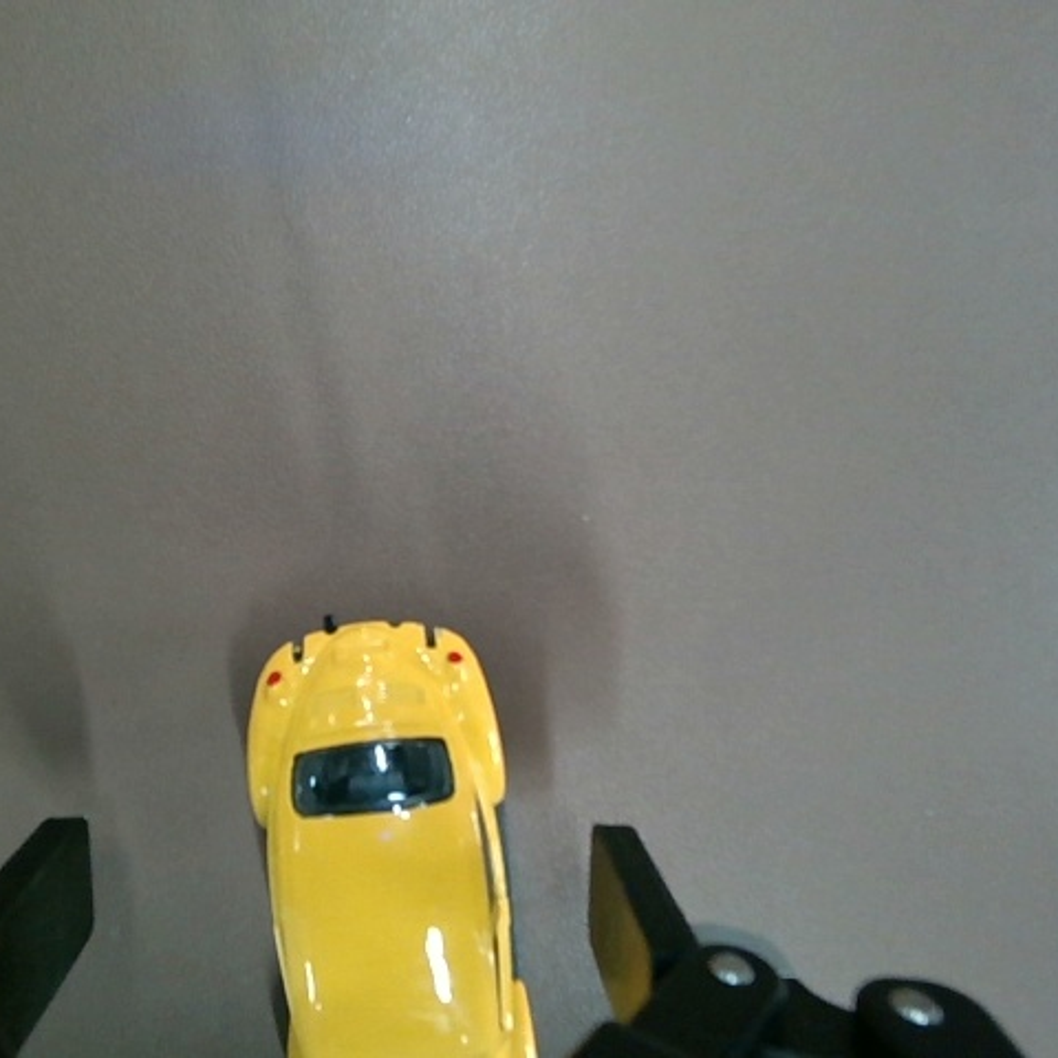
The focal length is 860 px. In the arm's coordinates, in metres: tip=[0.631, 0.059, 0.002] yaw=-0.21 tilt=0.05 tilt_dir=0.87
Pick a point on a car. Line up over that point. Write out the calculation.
Car: pixel (389, 862)
Going straight down, the gripper lands at: (348, 842)
Offset right in the image ~ 0.008 m
Offset up in the image ~ 0.007 m, ignoring height (the point only appears below the landing spot because of the viewpoint)
Image right, in the arm's axes = (cos(yaw), sin(yaw)) = (cos(-0.21), sin(-0.21)) = (0.978, -0.208)
Image up, in the arm's axes = (-sin(yaw), cos(yaw)) = (0.208, 0.978)
Move = offset right * image right + offset up * image up = 0.008 * (0.978, -0.208) + 0.007 * (0.208, 0.978) = (0.009, 0.005) m
Target = tip + move = (0.631, 0.059) + (0.009, 0.005) = (0.640, 0.064) m
Distance to move = sqrt(0.009**2 + 0.005**2) = 0.010 m
Lined up to begin with (within 0.02 m)? 0.010 < 0.02, so yes
